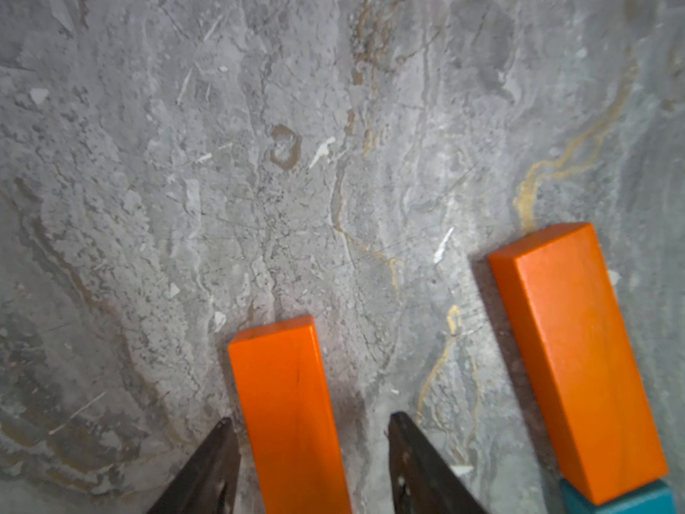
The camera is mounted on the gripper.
Question: How much is the distance from the loose orange block at (287, 414) to the spot at pixel (193, 295)? (Unit: inches) Format: JSON
Answer: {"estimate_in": 2.0}

Question: What's the spatial distance between the spot at pixel (410, 277) and the spot at pixel (587, 215)? (Unit: inches) Format: JSON
Answer: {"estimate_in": 2.8}

Question: From the camera, how far is the spot at pixel (410, 277)? (Unit: inches) Format: JSON
Answer: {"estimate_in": 4.3}

Question: The loose orange block at (287, 414) or the spot at pixel (587, 215): which one is nearer the camera? Format: JSON
Answer: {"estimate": "loose orange block at (287, 414)"}

Question: Kindly provide the distance between the spot at pixel (42, 374) and the spot at pixel (233, 470). (Unit: inches) Format: JSON
Answer: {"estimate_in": 3.1}

Question: In this picture, how far from the camera is the spot at pixel (42, 374)? (Unit: inches) Format: JSON
Answer: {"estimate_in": 3.7}

Question: Tell me if the spot at pixel (462, 127) is beyond 2.7 inches from the camera. Format: JSON
Answer: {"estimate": true}

Question: What's the distance between the spot at pixel (236, 213) and the spot at pixel (462, 127)? (Unit: inches) Format: JSON
Answer: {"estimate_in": 3.4}

